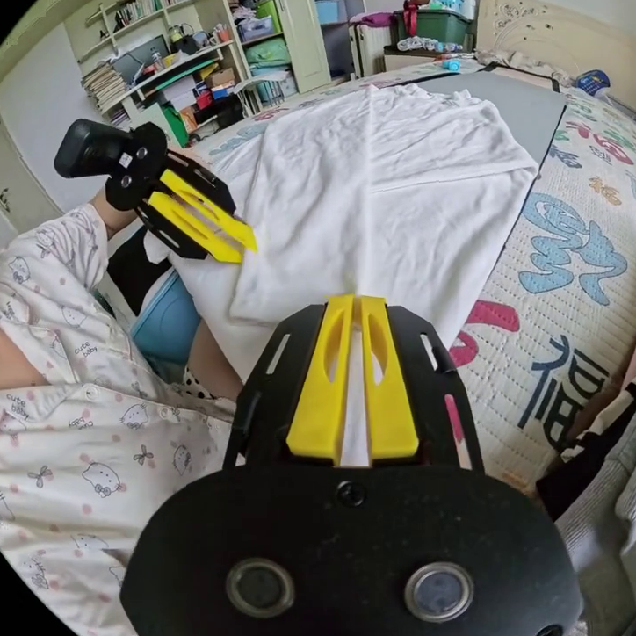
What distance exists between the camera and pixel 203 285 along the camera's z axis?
325 mm

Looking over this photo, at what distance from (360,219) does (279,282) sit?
0.124m

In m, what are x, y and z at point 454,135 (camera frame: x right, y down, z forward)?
(0.254, -0.353, 0.348)

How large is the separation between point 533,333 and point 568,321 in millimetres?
55

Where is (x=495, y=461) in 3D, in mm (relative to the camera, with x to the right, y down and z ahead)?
(150, 132, 161)

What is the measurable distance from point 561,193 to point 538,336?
0.307 m

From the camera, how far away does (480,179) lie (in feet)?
0.916

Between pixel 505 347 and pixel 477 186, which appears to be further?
pixel 477 186

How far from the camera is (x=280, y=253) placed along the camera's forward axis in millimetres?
290

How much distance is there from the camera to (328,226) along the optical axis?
289 mm

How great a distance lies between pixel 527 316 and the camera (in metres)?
0.204

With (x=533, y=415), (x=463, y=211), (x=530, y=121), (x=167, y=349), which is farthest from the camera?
(x=167, y=349)

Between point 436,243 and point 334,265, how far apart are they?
0.120m

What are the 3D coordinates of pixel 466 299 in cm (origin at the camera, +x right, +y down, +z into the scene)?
(13.9, -1.6, 20.4)

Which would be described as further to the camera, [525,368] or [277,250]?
[277,250]

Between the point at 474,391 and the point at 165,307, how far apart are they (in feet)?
3.262

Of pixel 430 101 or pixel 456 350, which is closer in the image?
pixel 456 350

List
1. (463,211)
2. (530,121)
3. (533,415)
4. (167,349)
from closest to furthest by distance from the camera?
(533,415), (463,211), (530,121), (167,349)

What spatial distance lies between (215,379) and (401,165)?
645 millimetres

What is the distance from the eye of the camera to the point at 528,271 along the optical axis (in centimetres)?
22.5

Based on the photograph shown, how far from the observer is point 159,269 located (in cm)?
86.7

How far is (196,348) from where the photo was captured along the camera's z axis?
2.152ft

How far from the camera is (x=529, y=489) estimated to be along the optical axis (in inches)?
5.37
